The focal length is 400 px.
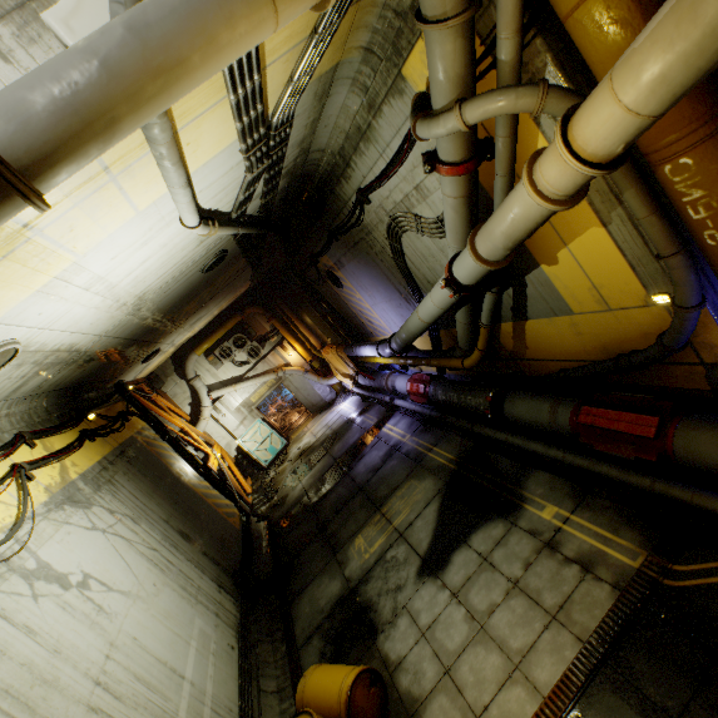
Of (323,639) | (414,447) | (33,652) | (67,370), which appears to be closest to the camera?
(33,652)

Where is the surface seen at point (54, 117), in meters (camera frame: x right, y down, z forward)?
(-1.74, -1.38, 2.30)

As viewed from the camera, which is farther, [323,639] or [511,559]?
[323,639]

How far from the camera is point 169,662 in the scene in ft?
19.7

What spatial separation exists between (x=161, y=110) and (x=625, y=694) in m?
6.61

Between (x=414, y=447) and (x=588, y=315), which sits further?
(x=414, y=447)

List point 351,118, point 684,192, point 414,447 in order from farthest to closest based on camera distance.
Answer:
1. point 414,447
2. point 351,118
3. point 684,192

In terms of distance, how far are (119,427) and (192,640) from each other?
21.6ft

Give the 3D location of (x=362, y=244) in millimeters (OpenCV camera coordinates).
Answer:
(104, -3034, 10677)

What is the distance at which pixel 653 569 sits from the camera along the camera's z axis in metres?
4.71

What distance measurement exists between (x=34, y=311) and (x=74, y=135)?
375 centimetres

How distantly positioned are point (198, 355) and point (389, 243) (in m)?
13.4

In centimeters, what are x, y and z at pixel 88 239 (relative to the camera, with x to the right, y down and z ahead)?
(-313, -138, 466)

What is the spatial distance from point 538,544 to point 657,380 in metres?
3.13

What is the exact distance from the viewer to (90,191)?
393cm

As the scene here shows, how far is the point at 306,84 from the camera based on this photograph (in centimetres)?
524

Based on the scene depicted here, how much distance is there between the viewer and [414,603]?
6844mm

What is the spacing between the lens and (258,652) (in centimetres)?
813

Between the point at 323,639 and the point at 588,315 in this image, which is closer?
the point at 588,315

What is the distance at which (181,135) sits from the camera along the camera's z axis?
429 centimetres

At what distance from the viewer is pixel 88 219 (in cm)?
431

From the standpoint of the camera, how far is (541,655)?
15.9 ft

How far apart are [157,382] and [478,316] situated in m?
16.6
